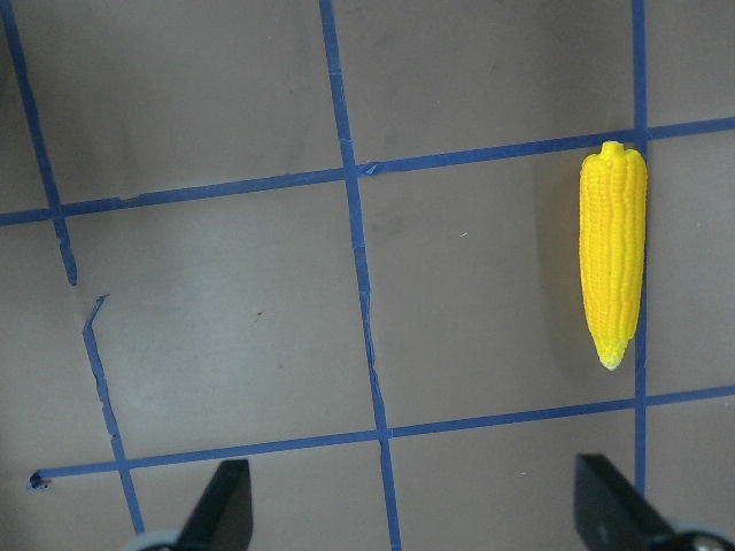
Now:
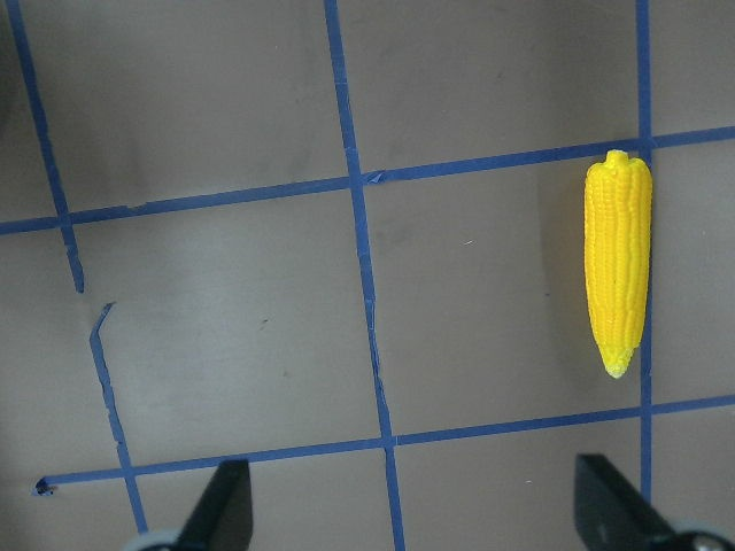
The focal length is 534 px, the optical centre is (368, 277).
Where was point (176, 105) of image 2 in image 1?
[168, 95]
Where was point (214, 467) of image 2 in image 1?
[210, 463]
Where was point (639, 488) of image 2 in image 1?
[634, 482]
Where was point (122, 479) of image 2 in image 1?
[116, 472]
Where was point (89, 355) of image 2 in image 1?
[82, 348]
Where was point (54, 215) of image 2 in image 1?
[46, 207]
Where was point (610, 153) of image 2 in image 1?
[605, 144]
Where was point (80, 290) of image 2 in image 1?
[73, 283]
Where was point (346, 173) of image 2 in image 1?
[340, 165]
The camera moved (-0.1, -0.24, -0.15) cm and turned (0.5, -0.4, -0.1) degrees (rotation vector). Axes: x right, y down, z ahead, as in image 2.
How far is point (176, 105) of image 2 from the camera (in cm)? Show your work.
Same point in image 1: (168, 95)
Lens distortion: small
With the camera's turn undone = (168, 95) rotated by (-0.5, 0.4, 0.1) degrees = (173, 100)
Shift in y = 100 - 105 = -5 px, too small to triangulate
Depth by eye ≈ 42.1 cm
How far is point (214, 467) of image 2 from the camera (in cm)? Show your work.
Same point in image 1: (210, 463)
Lens distortion: small
With the camera's turn undone = (210, 463) rotated by (-0.5, 0.4, 0.1) degrees = (213, 468)
Shift in x = 213 - 214 = -1 px, too small to triangulate
Depth by eye ≈ 49.7 cm
